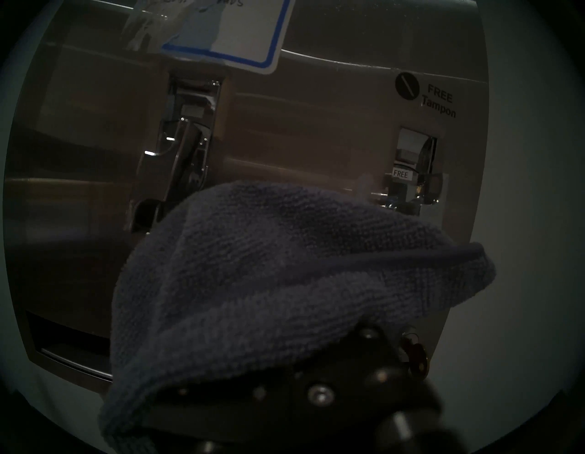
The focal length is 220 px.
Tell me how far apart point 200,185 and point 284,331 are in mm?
78

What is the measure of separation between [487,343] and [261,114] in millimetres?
365

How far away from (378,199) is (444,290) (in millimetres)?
58

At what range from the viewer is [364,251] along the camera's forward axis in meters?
0.080

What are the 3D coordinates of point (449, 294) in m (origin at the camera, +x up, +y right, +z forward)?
(-0.026, 0.061, 0.077)

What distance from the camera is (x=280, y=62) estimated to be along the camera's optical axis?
101 mm

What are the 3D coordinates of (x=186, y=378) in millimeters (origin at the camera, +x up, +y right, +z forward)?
(-40, -27, 52)

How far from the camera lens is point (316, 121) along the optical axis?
10.8 cm

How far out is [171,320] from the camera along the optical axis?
63 millimetres

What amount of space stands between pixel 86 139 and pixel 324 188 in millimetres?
123

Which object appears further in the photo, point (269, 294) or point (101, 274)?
point (101, 274)

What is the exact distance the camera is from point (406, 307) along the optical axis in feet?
0.239

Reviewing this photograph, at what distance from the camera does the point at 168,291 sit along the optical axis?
6.5 cm

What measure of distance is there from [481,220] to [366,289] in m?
0.216

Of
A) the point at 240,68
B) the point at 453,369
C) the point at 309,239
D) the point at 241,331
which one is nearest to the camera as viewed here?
the point at 241,331

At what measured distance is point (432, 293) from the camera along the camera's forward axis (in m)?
0.076

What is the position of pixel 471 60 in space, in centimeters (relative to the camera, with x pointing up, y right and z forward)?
(11.1, 12.3, 11.5)

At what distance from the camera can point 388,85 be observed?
110 millimetres

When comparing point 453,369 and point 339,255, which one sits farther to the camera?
point 453,369

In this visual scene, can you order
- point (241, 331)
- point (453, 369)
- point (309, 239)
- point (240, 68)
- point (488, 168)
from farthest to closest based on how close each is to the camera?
point (453, 369), point (488, 168), point (240, 68), point (309, 239), point (241, 331)

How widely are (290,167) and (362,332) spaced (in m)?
0.079

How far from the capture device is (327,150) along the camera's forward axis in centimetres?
11.1
